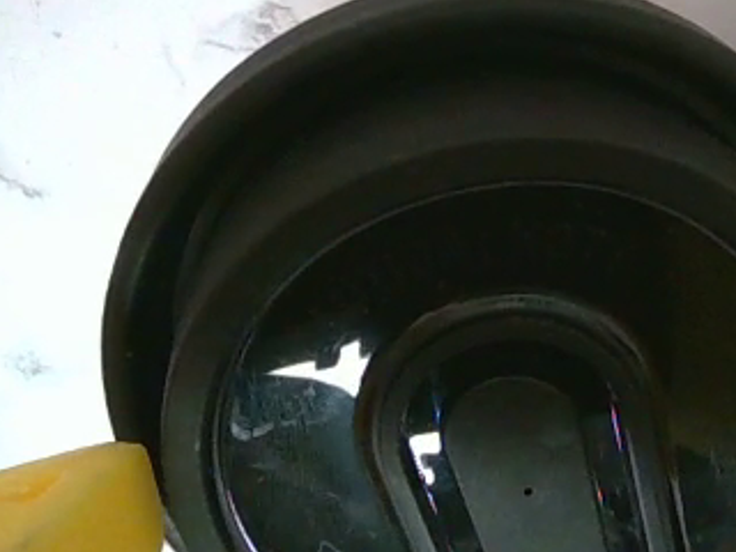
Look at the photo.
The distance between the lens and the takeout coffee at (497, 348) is 9 centimetres.
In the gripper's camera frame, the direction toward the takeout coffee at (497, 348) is up.
